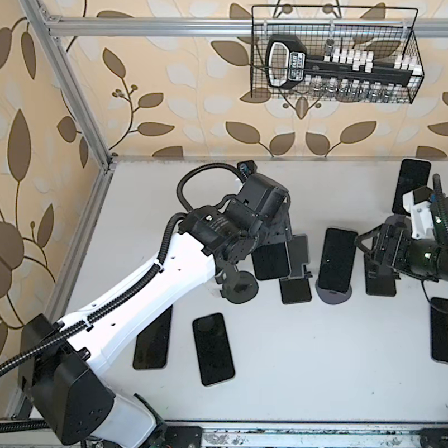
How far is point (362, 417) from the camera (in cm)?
79.3
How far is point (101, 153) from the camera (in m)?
1.229
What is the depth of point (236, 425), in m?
0.783
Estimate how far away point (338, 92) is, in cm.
90.4
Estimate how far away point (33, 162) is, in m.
0.930
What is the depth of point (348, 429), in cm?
78.2
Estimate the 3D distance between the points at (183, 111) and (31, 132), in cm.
37.5
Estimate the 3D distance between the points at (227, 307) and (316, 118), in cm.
56.7
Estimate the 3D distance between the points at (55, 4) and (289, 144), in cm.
67.4
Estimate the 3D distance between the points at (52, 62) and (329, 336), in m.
0.910
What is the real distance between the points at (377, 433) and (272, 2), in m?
0.911
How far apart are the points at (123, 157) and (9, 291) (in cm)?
53.0
